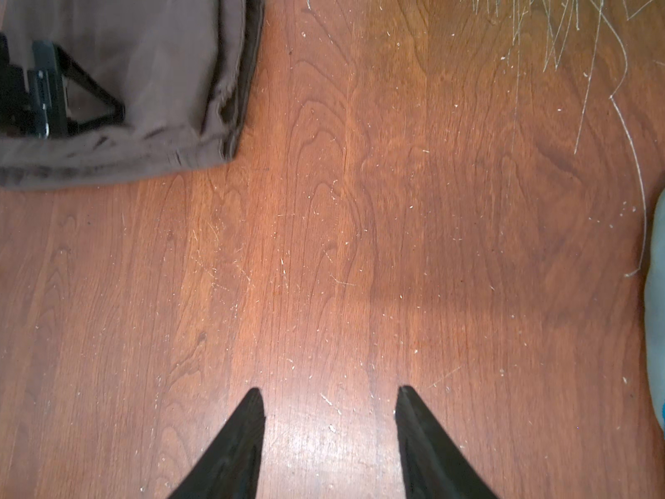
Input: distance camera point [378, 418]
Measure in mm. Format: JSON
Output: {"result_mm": 194}
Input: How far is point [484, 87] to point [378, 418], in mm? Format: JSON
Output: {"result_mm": 238}
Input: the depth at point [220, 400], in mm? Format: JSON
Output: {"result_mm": 226}
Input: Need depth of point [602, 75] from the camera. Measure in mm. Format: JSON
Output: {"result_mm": 189}
